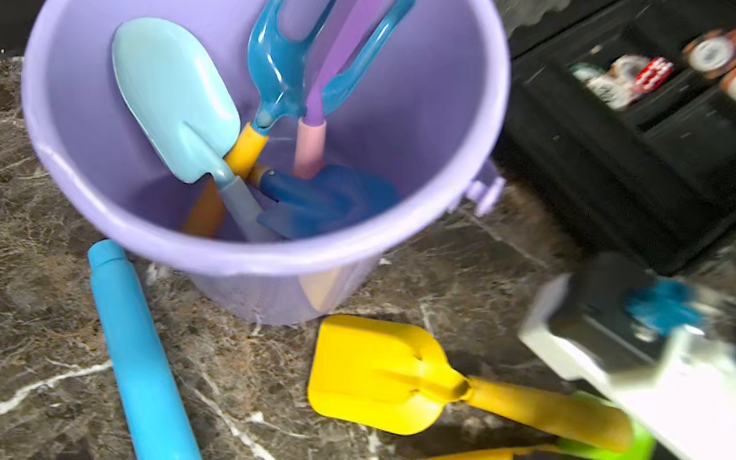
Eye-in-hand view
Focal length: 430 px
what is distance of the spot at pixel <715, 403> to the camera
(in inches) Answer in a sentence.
Measured from the camera, the spot at pixel <715, 403> is 7.0 inches away.
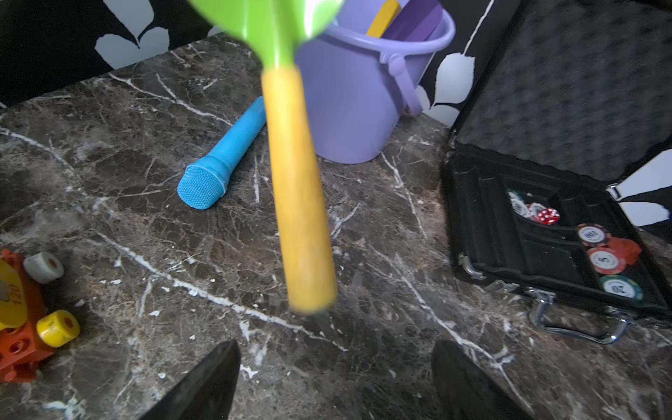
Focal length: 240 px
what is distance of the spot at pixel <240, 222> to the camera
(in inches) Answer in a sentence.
Measured from the camera, the spot at pixel <240, 222> is 11.8 inches away.
